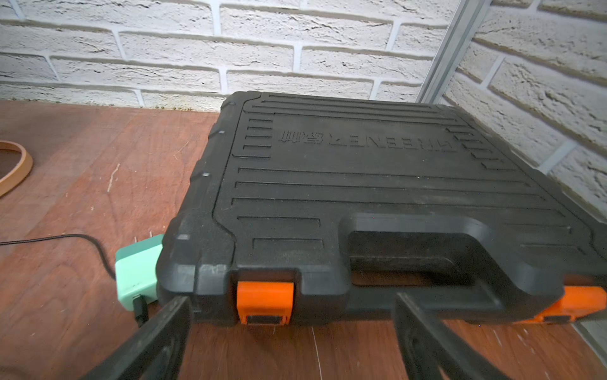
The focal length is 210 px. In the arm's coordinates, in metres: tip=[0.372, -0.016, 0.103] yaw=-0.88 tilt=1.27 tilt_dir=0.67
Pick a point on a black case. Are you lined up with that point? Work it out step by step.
Black case: at (360, 181)
Where the gripper would land if lowered straight down: (287, 357)
Offset right in the picture ≈ 0.058 m
Offset up in the picture ≈ 0.105 m
Picture right, in the arm's axes = (cos(yaw), sin(yaw)) = (cos(-0.88), sin(-0.88)) = (0.637, -0.771)
Picture up, in the arm's axes = (-sin(yaw), cos(yaw)) = (0.771, 0.637)
Move = offset right × picture right + offset up × picture up = 0.058 × (0.637, -0.771) + 0.105 × (0.771, 0.637) = (0.118, 0.022) m
New position = tip + move = (0.372, -0.016) + (0.118, 0.022) = (0.490, 0.006) m
Length of the move = √(0.118² + 0.022²) = 0.120 m
Lined up (within 0.02 m)? 0.120 ≥ 0.02, so no
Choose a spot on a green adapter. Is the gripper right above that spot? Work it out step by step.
Green adapter: at (137, 273)
Where the gripper would land if lowered straight down: (287, 357)
Offset right in the picture ≈ -0.119 m
Offset up in the picture ≈ 0.043 m
Picture right, in the arm's axes = (cos(yaw), sin(yaw)) = (cos(-0.88), sin(-0.88)) = (0.637, -0.771)
Picture up, in the arm's axes = (-sin(yaw), cos(yaw)) = (0.771, 0.637)
Move = offset right × picture right + offset up × picture up = -0.119 × (0.637, -0.771) + 0.043 × (0.771, 0.637) = (-0.043, 0.119) m
New position = tip + move = (0.372, -0.016) + (-0.043, 0.119) = (0.329, 0.103) m
Length of the move = √((-0.043)² + 0.119²) = 0.127 m
Lined up (within 0.02 m)? 0.127 ≥ 0.02, so no
